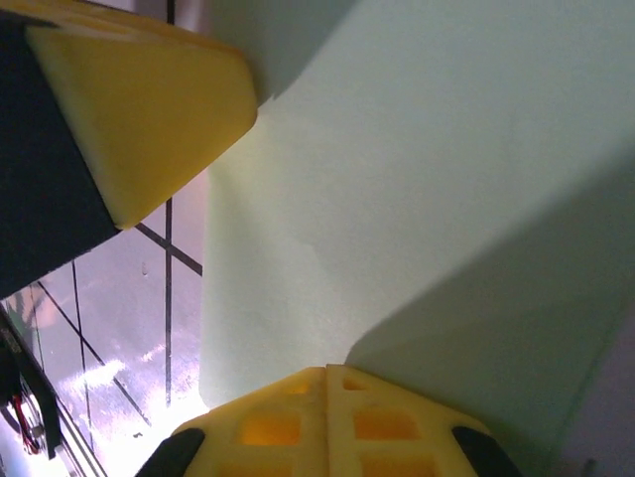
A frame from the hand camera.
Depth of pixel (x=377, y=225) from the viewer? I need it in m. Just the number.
0.08
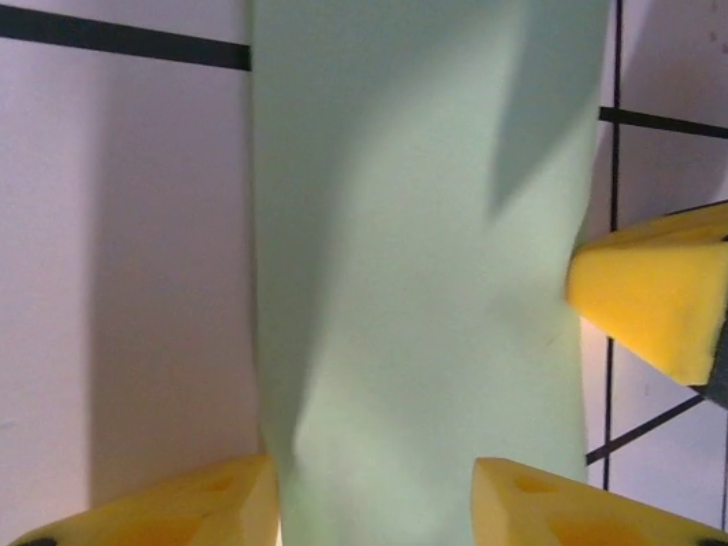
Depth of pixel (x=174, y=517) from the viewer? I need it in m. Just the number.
0.07
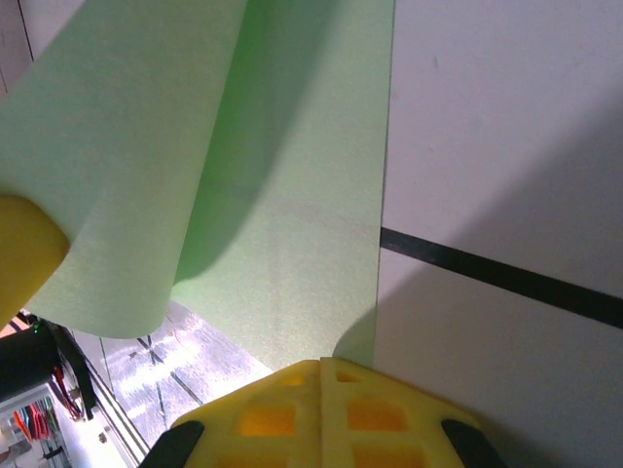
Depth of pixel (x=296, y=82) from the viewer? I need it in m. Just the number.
0.08
